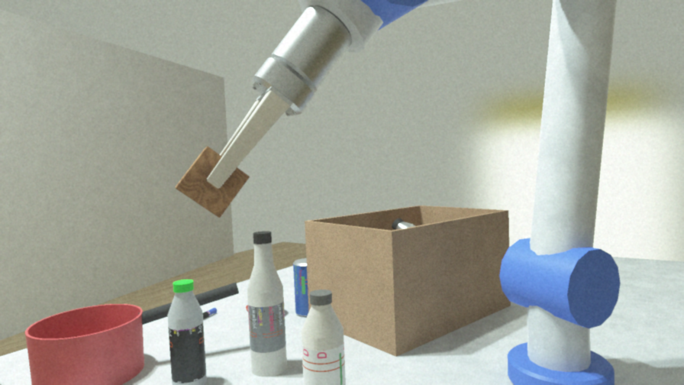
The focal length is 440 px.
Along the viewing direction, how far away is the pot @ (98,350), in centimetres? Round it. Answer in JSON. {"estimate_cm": 68}
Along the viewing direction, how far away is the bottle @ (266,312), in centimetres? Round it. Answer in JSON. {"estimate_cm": 71}
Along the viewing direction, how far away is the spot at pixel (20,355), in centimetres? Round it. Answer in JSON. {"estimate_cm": 84}
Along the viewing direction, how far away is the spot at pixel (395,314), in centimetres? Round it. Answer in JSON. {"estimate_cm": 76}
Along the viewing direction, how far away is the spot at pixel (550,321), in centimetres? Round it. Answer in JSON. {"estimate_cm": 62}
